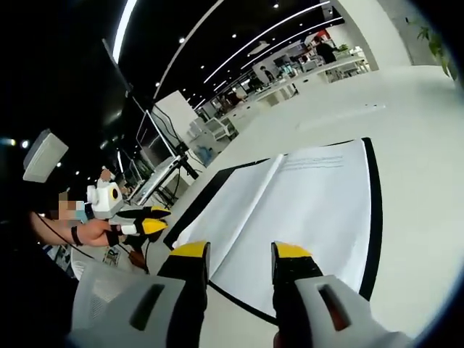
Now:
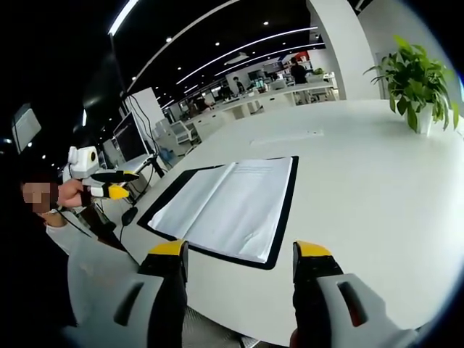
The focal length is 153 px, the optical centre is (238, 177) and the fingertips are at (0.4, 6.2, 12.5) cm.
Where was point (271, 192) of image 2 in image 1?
[350, 191]
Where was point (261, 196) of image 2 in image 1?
[336, 198]
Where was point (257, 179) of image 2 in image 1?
[324, 175]
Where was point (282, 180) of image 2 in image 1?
[361, 173]
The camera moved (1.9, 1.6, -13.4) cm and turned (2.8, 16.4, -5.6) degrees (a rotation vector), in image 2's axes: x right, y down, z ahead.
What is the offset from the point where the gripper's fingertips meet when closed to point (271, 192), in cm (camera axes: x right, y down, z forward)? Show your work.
Same point in image 1: (350, 191)
Lens distortion: too large to triangulate
Estimated depth ~ 31.8 cm
Right of the camera = (x - centre x) * depth / focal length = (271 - 238) * 31.8 / 153 = 6.9 cm
Down from the camera = (y - centre y) * depth / focal length = (192 - 177) * 31.8 / 153 = 3.1 cm
Offset = (right, down, depth) - fingertips = (6.9, 3.1, 31.8) - (0.4, 6.2, 12.5) = (6.5, -3.1, 19.3) cm
Between the fingers? no
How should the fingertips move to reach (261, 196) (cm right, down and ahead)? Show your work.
Same point in image 1: (336, 198)
Lens distortion: too large to triangulate
Estimated depth ~ 32.0 cm
Right of the camera = (x - centre x) * depth / focal length = (261 - 238) * 32.0 / 153 = 4.8 cm
Down from the camera = (y - centre y) * depth / focal length = (196 - 177) * 32.0 / 153 = 4.0 cm
Offset = (right, down, depth) - fingertips = (4.8, 4.0, 32.0) - (0.4, 6.2, 12.5) = (4.4, -2.2, 19.5) cm
Between the fingers? no
